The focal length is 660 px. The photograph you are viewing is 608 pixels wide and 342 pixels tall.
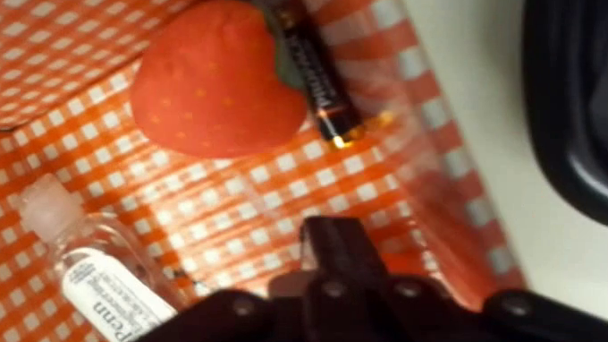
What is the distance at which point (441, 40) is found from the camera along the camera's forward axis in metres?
0.220

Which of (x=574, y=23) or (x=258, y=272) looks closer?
(x=574, y=23)

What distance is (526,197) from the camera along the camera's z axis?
229 millimetres

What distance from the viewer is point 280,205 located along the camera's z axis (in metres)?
0.242

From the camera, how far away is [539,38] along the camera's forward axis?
189mm

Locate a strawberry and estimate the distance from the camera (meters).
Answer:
(213,83), 0.190 meters

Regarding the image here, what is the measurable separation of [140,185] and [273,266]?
0.196 ft

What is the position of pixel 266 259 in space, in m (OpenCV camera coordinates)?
(-0.014, 0.033, 0.249)

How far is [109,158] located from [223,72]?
0.082 metres

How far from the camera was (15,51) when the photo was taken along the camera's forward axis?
178 mm

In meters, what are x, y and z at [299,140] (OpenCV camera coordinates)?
(-0.002, -0.011, 0.234)

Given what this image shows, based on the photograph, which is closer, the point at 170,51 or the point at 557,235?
the point at 170,51

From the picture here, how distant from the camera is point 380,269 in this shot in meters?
0.142

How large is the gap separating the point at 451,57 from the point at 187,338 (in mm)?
146

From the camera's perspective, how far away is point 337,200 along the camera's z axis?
23.8 centimetres

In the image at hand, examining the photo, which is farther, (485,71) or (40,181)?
(40,181)

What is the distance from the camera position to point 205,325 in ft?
0.369
